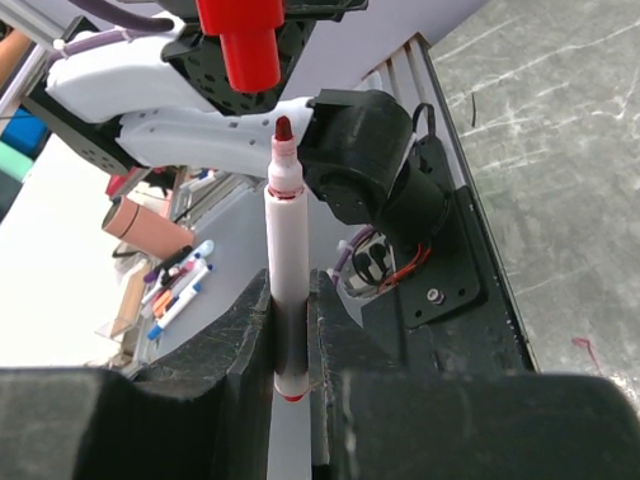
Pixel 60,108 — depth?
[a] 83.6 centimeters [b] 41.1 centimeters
b

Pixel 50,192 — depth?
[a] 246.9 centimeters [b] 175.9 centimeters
a

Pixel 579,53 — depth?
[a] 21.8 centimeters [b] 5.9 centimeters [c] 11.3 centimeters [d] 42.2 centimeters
d

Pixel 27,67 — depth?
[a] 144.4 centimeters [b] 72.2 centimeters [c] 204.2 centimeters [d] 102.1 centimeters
b

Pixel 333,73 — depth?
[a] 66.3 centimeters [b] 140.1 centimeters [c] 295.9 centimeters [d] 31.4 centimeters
a

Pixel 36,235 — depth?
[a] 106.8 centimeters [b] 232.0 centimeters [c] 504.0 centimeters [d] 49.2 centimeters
b

